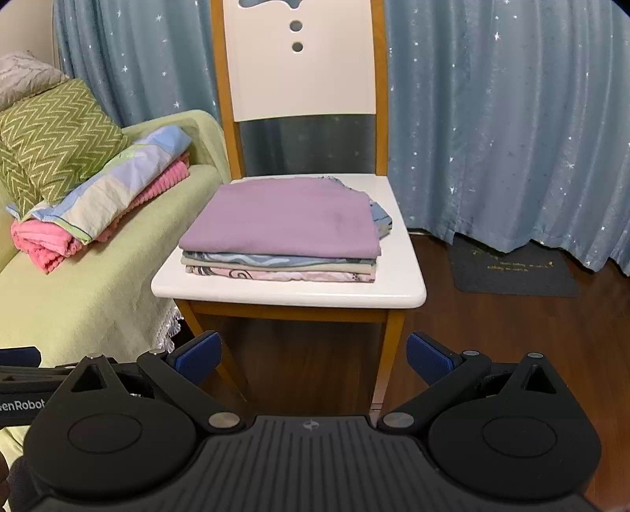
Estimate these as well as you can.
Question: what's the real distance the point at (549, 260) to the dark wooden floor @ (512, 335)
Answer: 49.4 cm

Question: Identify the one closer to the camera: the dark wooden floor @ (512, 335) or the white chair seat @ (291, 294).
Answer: The white chair seat

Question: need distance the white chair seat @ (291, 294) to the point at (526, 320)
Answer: 86.1 cm

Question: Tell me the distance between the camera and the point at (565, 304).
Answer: 80.7 cm

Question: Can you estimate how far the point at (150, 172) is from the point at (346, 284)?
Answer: 55.5 cm

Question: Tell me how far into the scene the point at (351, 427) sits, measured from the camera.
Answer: 5.5 cm

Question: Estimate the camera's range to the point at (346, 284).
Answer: 35.9 cm

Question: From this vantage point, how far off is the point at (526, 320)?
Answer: 79.0 cm

